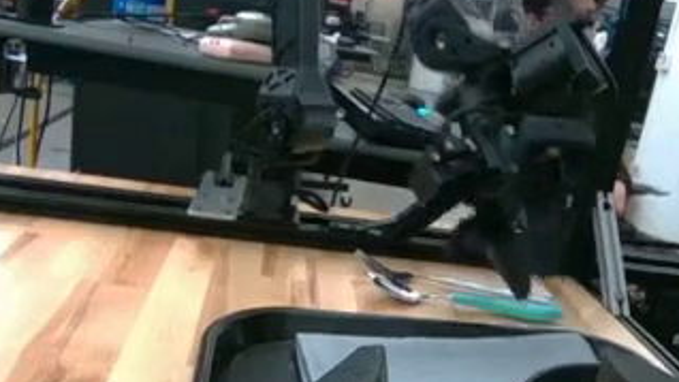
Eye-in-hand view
- Estimate the distance that separates the spot at pixel (428,41) and the spot at pixel (519,163).
1. 0.14 metres 2. 0.25 metres
- 1.
- Is the spot at pixel (475,124) less than 0.24 metres out from the lens?
1. Yes 2. No
- 2.
- does the camera sit more than 3.5 metres from the spot at pixel (129,1)
1. No 2. Yes
- 1.
- So how far away from us is the spot at pixel (519,163) in this picture?
1. 0.28 metres 2. 1.15 metres 3. 0.56 metres
- 3.
- How far into the scene is the spot at pixel (428,41), counting from the camera?
1. 0.40 metres 2. 0.94 metres 3. 0.62 metres
- 3.
- Estimate the camera's range to the spot at pixel (244,186).
1. 1.49 metres 2. 0.81 metres 3. 0.43 metres 4. 2.77 metres
- 2.
- What's the distance to the spot at pixel (39,48) from the camera position?
1. 1.15 metres 2. 0.61 metres
- 1.
- 0.8 metres — is the spot at pixel (225,71) closer than that to the camera?
1. Yes 2. No
- 2.
